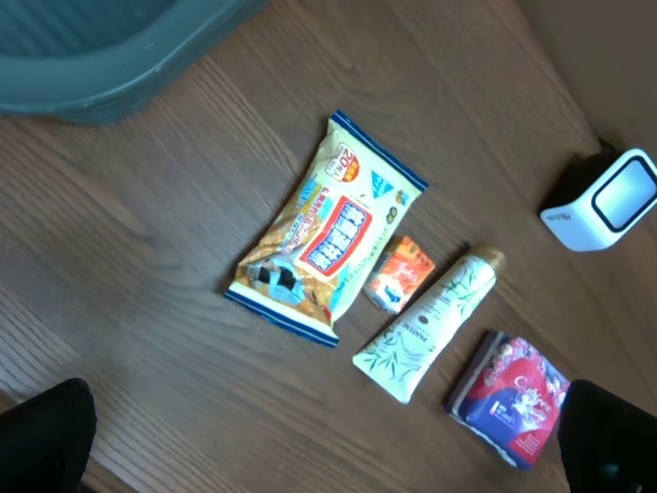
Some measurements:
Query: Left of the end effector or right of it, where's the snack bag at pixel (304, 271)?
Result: left
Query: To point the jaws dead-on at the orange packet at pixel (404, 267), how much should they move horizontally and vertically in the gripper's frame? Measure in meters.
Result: 0.094 meters to the right; 0.166 meters down
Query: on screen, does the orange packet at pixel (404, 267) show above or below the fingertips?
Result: above
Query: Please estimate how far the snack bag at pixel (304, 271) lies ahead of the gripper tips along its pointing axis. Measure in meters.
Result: roughly 0.334 meters
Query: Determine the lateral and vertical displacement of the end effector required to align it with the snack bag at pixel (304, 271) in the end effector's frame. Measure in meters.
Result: 0.016 meters to the left; 0.154 meters down
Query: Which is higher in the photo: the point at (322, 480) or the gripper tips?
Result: the gripper tips
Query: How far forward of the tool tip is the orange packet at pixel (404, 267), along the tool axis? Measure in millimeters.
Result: roughly 366 millimeters
